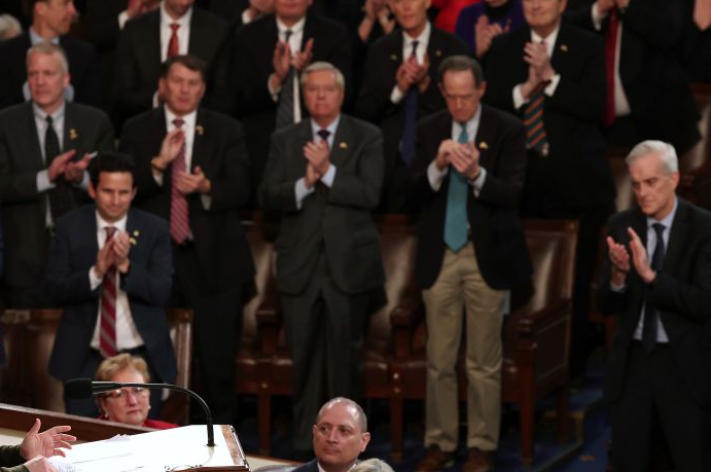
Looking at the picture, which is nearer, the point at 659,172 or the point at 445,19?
the point at 659,172

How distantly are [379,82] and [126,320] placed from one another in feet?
8.49

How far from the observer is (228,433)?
8.77m

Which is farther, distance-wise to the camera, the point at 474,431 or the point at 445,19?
the point at 445,19

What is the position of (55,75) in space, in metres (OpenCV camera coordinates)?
(-1.20, -0.64, 14.66)

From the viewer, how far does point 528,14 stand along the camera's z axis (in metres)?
15.4

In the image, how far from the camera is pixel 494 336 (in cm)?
1461

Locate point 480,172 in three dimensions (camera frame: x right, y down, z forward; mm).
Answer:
(482, -247, 14233)

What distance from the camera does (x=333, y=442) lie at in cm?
1051

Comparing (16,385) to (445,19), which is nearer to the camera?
(16,385)

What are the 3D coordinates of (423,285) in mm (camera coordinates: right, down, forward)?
(272, 198, 14717)

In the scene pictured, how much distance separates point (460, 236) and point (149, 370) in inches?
64.9

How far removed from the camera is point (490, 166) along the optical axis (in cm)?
1457

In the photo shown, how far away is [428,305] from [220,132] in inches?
43.5

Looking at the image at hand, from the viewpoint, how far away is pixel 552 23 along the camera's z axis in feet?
50.6

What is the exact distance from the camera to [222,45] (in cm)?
1608

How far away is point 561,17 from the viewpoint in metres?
15.7

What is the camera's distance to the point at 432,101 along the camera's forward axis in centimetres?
1555

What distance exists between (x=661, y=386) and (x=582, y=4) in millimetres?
4285

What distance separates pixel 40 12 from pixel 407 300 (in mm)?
2068

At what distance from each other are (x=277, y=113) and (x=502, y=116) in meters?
1.59
